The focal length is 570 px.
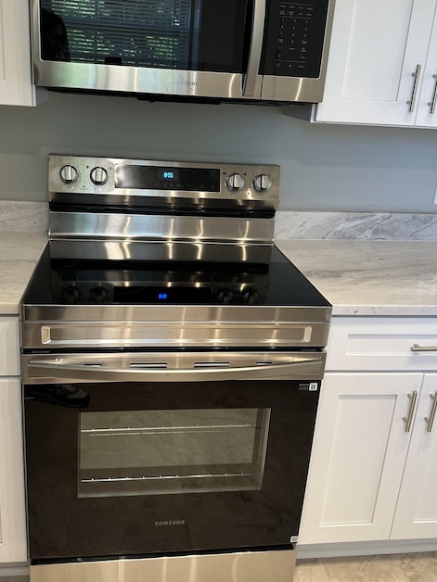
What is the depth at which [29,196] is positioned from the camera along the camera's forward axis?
1.86 meters

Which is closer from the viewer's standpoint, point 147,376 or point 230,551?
point 147,376

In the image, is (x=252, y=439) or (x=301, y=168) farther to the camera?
(x=301, y=168)

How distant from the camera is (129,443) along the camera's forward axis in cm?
155

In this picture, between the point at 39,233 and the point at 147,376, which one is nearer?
the point at 147,376

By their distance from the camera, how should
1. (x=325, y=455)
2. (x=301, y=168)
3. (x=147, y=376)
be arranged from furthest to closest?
(x=301, y=168) → (x=325, y=455) → (x=147, y=376)

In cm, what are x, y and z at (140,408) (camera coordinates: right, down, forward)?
(-20, 30, 147)

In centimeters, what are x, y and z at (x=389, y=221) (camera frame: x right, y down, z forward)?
(63, -26, 210)

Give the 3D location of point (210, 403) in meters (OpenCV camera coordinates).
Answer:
(-0.02, 0.30, 1.51)

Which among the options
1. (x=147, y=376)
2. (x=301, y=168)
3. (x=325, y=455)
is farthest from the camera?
(x=301, y=168)

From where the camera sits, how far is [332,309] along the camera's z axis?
1512 millimetres

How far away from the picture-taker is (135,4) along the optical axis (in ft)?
4.60

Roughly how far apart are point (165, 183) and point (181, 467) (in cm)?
88

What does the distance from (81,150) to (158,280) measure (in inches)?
22.7

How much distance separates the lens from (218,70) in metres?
1.49

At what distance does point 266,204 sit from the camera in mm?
1922

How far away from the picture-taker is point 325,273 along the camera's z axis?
1.71 m

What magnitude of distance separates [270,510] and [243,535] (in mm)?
112

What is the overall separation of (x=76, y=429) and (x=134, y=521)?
0.35 metres

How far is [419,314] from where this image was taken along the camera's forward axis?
1.57 meters

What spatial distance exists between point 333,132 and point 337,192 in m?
0.22

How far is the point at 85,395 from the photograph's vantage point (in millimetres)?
1427

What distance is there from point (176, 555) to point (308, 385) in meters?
0.64
